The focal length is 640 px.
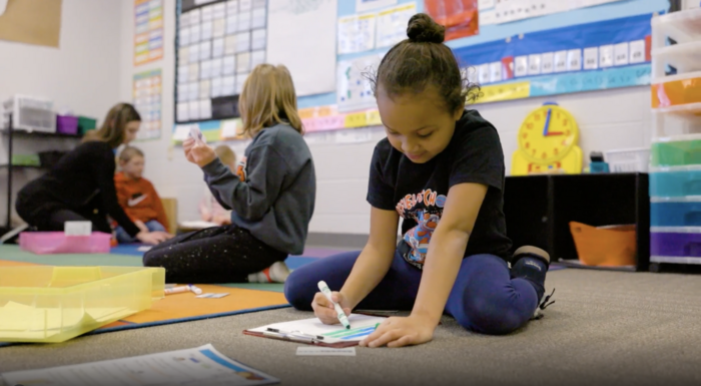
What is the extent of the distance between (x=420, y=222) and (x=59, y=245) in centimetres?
235

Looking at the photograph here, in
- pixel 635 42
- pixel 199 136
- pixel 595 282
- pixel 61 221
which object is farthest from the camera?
pixel 61 221

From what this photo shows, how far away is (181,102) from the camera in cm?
465

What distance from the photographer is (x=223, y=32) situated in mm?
4398

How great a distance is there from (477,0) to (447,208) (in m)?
2.33

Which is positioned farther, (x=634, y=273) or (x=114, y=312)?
(x=634, y=273)

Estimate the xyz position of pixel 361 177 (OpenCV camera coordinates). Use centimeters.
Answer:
(6, -8, 362)

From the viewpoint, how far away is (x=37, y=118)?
4.34m

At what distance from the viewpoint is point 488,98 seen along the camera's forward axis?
3131 millimetres

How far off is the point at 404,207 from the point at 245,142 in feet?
10.1

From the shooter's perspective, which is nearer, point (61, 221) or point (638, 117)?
point (638, 117)

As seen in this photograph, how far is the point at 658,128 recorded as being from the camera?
2.45m

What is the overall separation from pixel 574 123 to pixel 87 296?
2.32 meters

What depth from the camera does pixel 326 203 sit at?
3.79 metres

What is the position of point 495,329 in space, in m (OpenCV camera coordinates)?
(0.25, 0.24, 1.11)

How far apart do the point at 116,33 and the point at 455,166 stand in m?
4.69

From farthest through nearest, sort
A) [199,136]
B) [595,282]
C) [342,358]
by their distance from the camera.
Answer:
1. [595,282]
2. [199,136]
3. [342,358]

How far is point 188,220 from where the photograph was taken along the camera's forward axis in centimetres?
454

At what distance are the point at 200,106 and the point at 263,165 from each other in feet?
9.33

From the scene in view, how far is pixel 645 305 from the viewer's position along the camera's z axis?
1.52 meters

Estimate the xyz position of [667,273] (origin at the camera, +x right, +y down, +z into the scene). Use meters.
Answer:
(1.18, 0.30, 2.38)

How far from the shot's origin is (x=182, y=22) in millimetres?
4680
